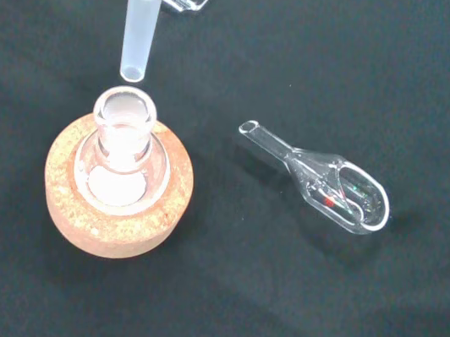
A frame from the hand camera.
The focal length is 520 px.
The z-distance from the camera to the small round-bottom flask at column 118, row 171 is 25.8 cm.
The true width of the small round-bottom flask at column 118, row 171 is 8.1 cm.
